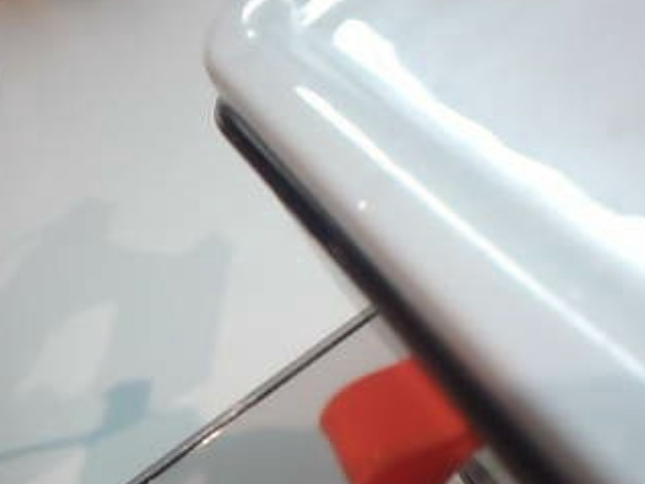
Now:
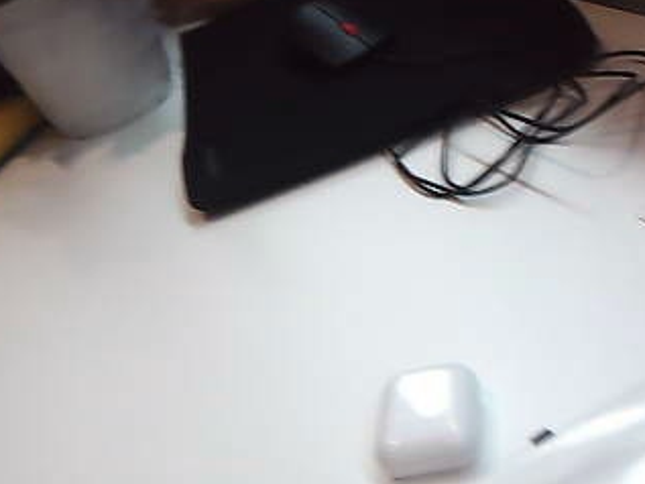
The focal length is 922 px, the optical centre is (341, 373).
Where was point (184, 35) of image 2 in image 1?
out of view
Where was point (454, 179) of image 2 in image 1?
out of view
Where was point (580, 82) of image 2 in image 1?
out of view
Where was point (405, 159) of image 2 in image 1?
out of view
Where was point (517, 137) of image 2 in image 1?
out of view
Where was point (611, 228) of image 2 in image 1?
out of view
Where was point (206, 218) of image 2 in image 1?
out of view
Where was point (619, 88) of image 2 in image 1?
out of view
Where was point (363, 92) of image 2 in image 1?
out of view
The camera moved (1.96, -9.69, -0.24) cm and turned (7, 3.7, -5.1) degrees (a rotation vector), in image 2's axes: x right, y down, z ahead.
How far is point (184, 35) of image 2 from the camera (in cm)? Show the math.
Match in image 1: out of view, so can't triangulate
Estimated depth ≈ 85.3 cm
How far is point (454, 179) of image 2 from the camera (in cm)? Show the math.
Match in image 1: out of view, so can't triangulate
Estimated depth ≈ 54.9 cm
